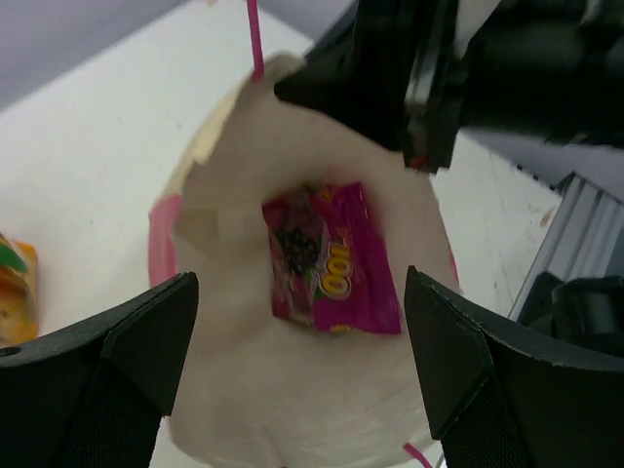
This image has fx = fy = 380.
- Of the spot at (218,315) and the shiny purple-magenta packet @ (327,258), which has the smaller depth?
[a] the spot at (218,315) [b] the shiny purple-magenta packet @ (327,258)
- [b]
- Of the spot at (606,331) and the spot at (173,54), which has the smaller depth?
[a] the spot at (606,331) [b] the spot at (173,54)
- [a]
- Of the spot at (140,228) and the spot at (393,403), which has the smaller depth?
[a] the spot at (393,403) [b] the spot at (140,228)
- [a]
- Of the spot at (104,302) and the spot at (309,263), which has the smaller depth?
[a] the spot at (104,302) [b] the spot at (309,263)
- [b]
- Straight-line distance, the spot at (173,54) to the shiny purple-magenta packet @ (327,258)?
[a] 46.0 centimetres [b] 79.0 centimetres
- [a]
- Work out how far the spot at (140,228) is from the spot at (104,302).
[a] 4.6 centimetres [b] 9.7 centimetres [c] 2.2 centimetres
- [b]
